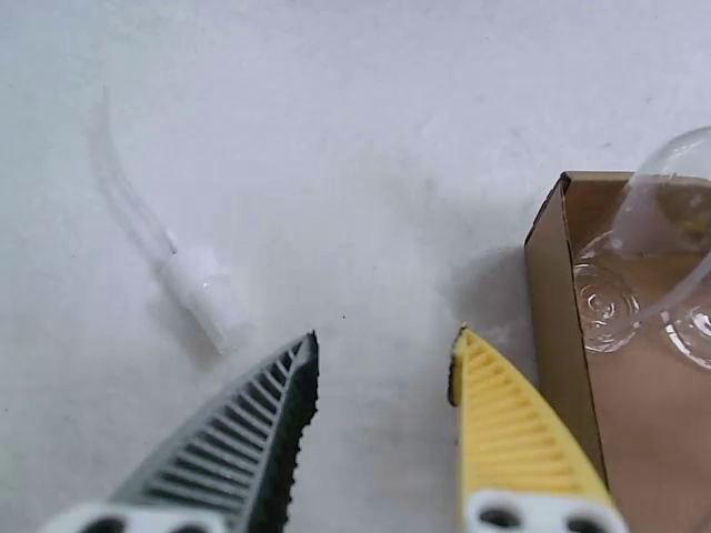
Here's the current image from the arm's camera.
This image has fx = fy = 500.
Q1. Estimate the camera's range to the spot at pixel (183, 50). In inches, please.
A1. 10

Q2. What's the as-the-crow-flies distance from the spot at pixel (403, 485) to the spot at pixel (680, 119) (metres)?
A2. 0.21

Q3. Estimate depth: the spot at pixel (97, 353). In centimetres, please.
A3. 19

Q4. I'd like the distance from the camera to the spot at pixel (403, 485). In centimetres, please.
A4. 17

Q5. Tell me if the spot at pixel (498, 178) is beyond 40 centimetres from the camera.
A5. No.

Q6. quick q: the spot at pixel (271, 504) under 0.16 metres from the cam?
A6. Yes.

